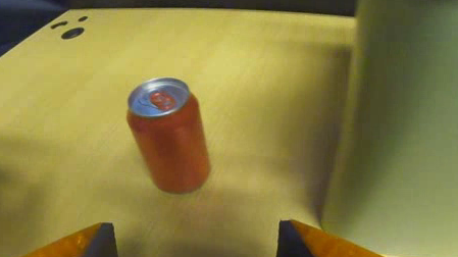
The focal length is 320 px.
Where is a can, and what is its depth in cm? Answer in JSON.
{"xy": [165, 124], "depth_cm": 24.4}
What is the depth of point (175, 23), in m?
0.621
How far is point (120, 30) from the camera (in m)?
0.655
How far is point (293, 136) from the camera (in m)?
0.334
